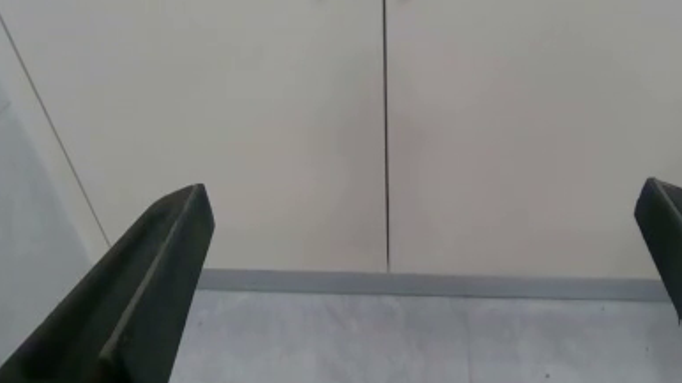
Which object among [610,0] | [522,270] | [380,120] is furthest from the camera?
[522,270]

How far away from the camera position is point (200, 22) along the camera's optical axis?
0.628 metres

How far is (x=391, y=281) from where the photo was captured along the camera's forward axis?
3.113ft

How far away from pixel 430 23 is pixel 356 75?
0.101 m

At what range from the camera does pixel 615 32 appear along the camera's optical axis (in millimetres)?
588

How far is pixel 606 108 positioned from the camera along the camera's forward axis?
0.646m

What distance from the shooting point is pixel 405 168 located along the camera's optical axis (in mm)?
732

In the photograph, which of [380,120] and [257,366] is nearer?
[380,120]

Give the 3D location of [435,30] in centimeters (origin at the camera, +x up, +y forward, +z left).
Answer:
(16.9, 60.9, -10.0)

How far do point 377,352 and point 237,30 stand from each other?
0.521 meters

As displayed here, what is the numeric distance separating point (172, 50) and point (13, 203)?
0.280m

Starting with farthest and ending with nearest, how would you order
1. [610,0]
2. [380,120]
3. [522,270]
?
1. [522,270]
2. [380,120]
3. [610,0]

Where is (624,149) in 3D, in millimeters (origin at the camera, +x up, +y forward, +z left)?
(52, 678, -346)

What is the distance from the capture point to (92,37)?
65.1cm

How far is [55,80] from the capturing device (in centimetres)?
68.9

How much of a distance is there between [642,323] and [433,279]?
34.4cm

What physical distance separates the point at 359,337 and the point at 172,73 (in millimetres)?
490

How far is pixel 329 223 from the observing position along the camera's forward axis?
0.805 m

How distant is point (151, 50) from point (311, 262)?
1.212 ft

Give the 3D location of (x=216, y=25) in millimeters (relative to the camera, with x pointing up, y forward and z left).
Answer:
(175, 629, 131)

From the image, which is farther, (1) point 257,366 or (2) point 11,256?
(1) point 257,366

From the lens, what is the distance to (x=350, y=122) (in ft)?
2.276
